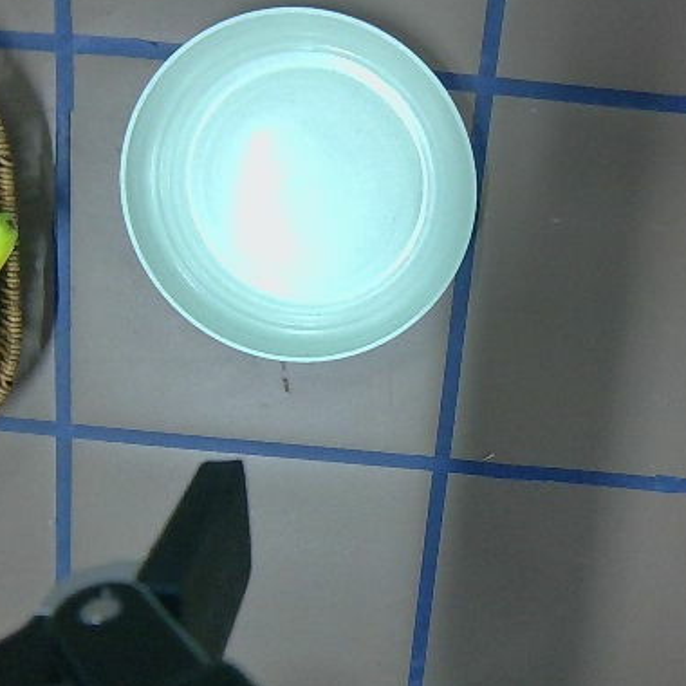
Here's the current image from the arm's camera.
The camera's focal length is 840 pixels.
the plate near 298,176 camera range (metres): 0.478
claw alignment to the plate (metres; positive means right and up): (-0.098, 0.027)
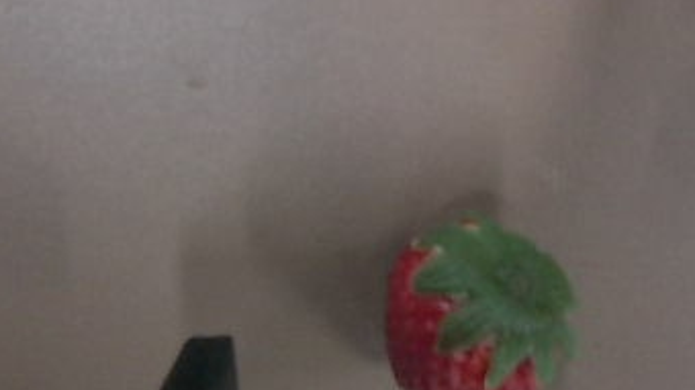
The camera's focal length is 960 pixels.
the strawberry near 479,337 camera range (metres): 0.151
claw alignment to the strawberry near 479,337 (metres; positive means right and up): (-0.002, 0.009)
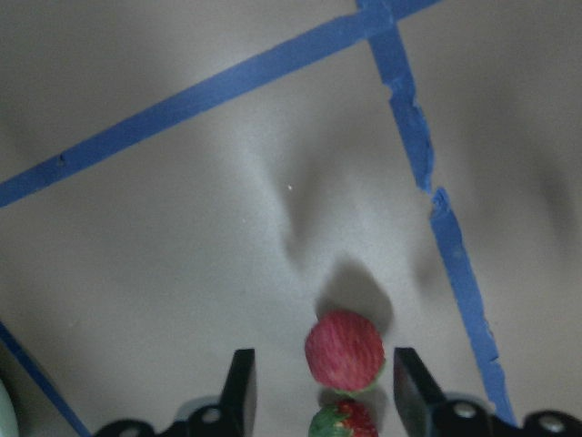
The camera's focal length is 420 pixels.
the strawberry near 346,418 camera range (metres): 0.192
claw alignment to the strawberry near 346,418 (metres; count right and up as positive): (0.012, -0.035)
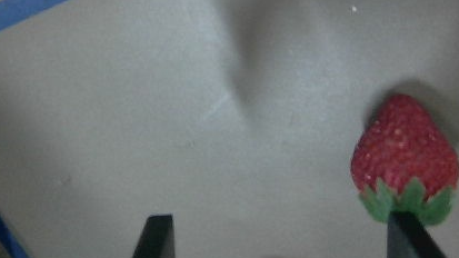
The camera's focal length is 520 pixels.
the strawberry near 406,162 camera range (metres): 0.151
claw alignment to the strawberry near 406,162 (metres; use signs: + is right and up): (0.036, 0.026)
